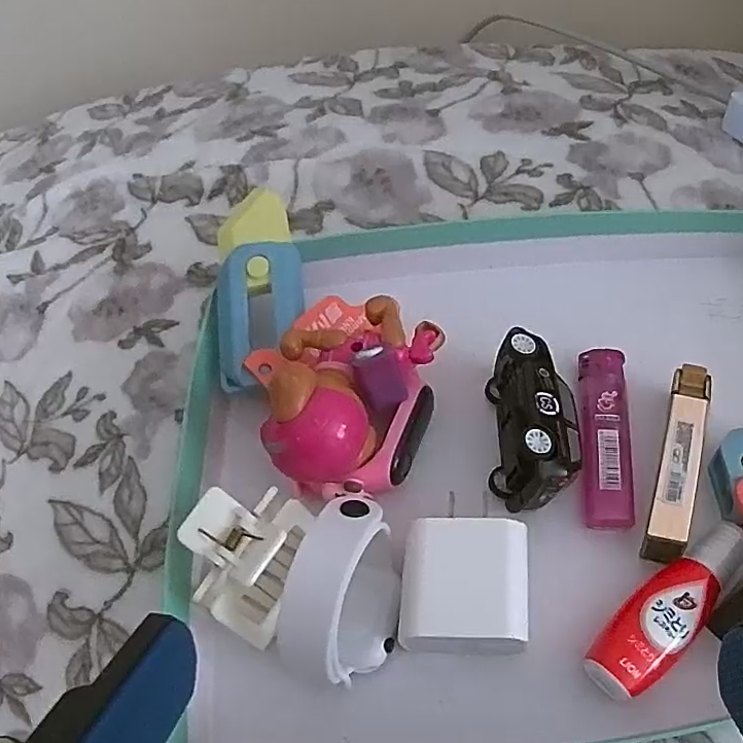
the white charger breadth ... 4.2 cm.
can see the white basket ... False.
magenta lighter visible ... True.
